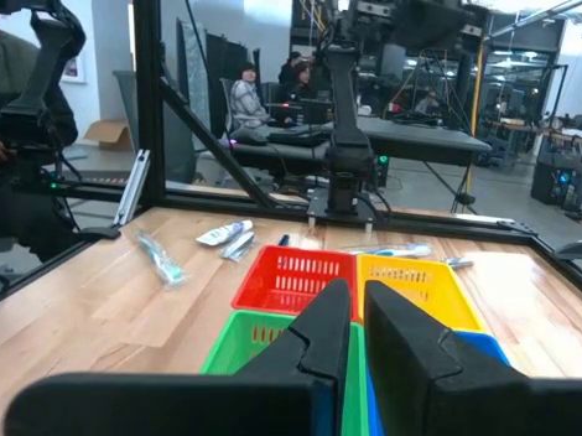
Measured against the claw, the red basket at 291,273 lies left.
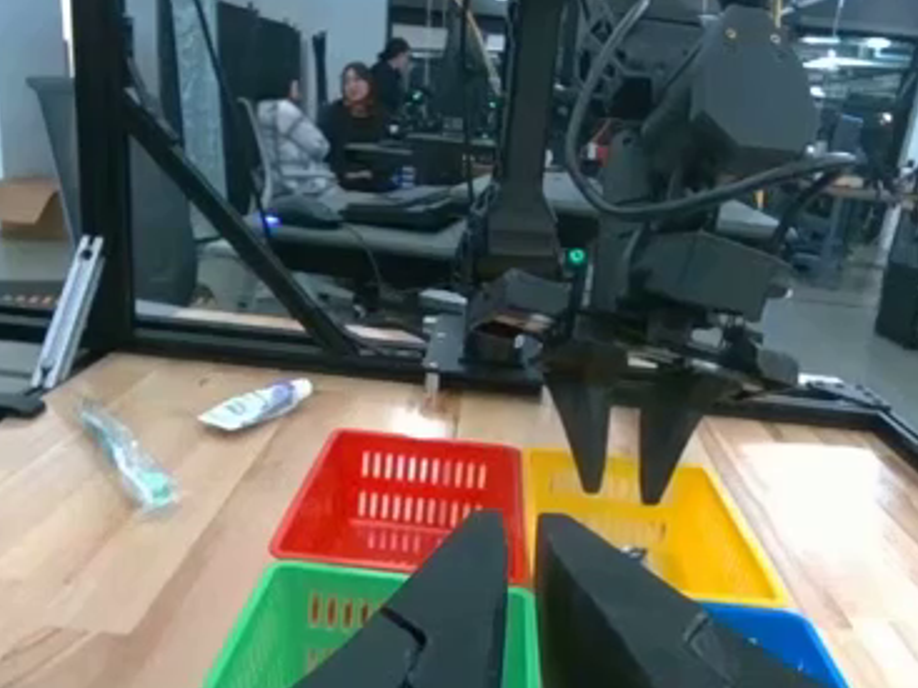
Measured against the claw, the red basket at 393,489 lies left.
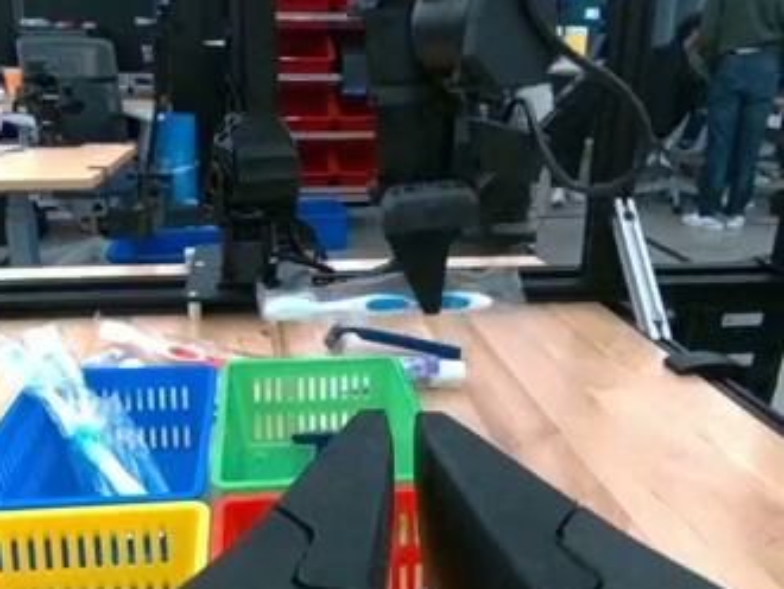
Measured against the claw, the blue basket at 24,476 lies left.
